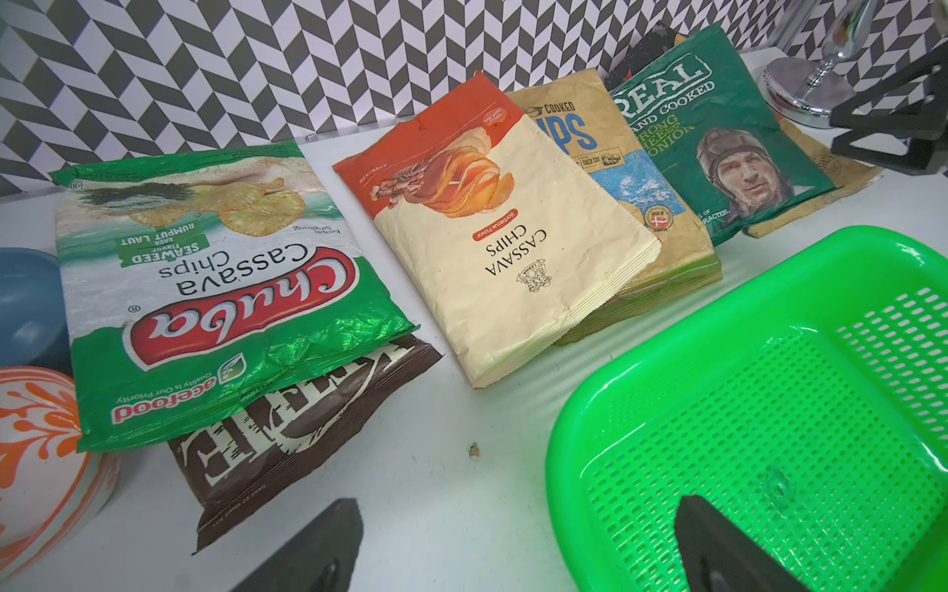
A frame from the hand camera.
the beige-orange cassava bag seen at (515,241), width
7.5 inches.
What is the direct line distance between the beige-orange cassava bag seen at (515,241) and the basket seen at (778,408)?
10.8 inches.
